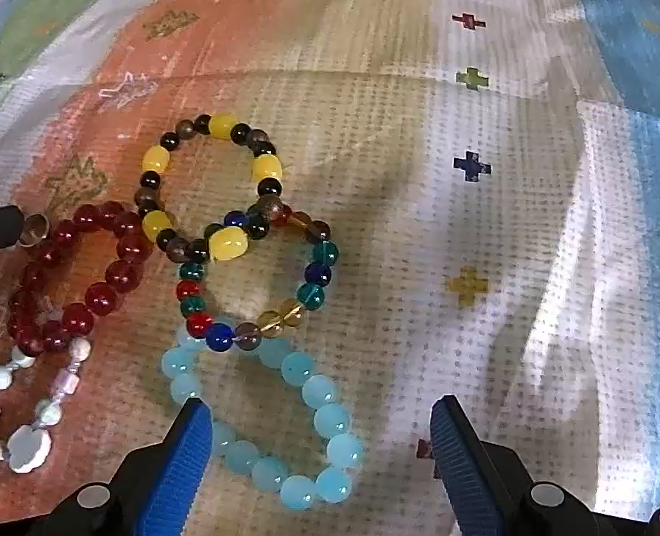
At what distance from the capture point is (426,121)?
0.638ft

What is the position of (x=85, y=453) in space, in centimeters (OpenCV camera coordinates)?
(-9.2, 6.8, 14.1)

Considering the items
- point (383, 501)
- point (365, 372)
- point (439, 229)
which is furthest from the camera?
point (439, 229)

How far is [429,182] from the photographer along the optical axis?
18.0 cm

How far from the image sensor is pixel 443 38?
22.2 centimetres

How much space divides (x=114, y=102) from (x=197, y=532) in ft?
0.732

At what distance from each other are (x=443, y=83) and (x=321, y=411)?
0.162 meters

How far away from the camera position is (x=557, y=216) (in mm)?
167

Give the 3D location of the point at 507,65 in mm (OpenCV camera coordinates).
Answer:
(93, -109, 210)

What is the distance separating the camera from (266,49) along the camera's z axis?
23.0cm

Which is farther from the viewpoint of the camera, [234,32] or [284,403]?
[234,32]

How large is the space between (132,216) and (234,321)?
6.8cm

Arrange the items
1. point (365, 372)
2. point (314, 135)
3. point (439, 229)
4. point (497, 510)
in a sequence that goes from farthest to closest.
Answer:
point (314, 135)
point (439, 229)
point (365, 372)
point (497, 510)

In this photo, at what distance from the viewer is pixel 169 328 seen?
0.164m

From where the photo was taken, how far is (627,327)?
0.146 m

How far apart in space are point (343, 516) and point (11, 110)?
30.9cm

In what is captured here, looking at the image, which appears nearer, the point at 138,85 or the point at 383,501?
the point at 383,501

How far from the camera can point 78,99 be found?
234 millimetres

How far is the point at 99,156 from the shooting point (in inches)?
8.23

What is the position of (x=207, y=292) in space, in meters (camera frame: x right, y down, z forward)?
(-0.047, 0.009, 0.168)

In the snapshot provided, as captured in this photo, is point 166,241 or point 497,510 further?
point 166,241

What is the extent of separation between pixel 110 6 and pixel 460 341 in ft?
1.139

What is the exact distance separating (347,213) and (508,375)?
8.6 cm
